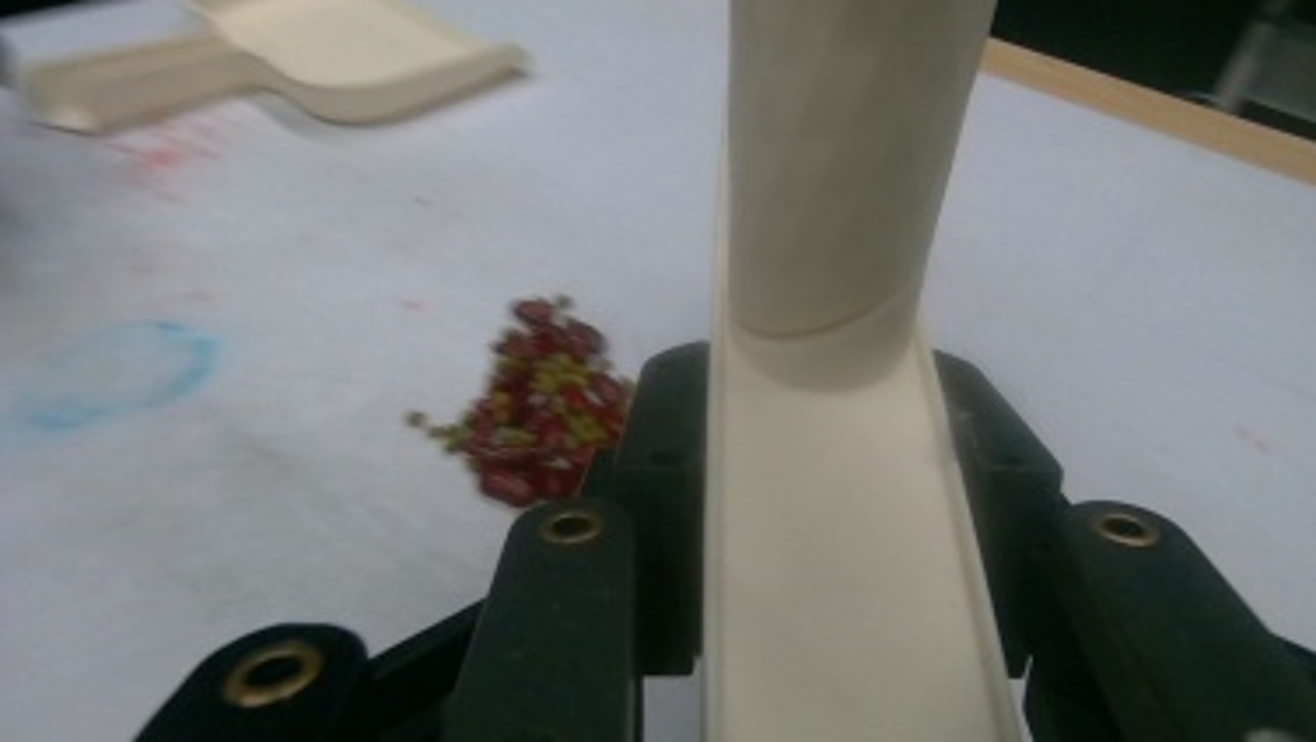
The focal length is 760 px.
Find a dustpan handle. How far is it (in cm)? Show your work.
Position in the image: (117, 89)
Edge pixels: (134, 48), (149, 117)
Size in the image = sqrt((149 - 134)**2 + (117 - 48)**2) = 71 px
Physical size ~ 2.8 cm
Distance = focal length * physical size / size in the image = 760 * 2.8 / 71 = 30.0 cm
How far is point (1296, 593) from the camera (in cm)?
19.9
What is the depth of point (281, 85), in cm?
33.5
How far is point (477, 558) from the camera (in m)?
0.192
